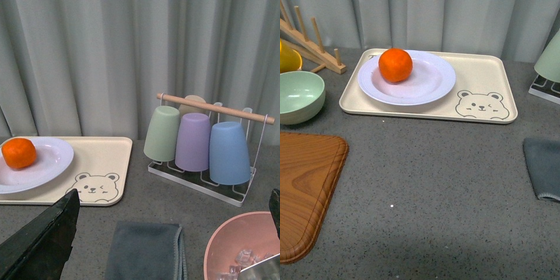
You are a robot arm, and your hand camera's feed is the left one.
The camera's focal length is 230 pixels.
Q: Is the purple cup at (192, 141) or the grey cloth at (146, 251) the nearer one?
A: the grey cloth
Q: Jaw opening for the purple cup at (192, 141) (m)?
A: 0.063 m
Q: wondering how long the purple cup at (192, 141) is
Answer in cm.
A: 11.9 cm
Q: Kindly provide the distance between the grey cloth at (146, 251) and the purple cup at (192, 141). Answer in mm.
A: 216 mm
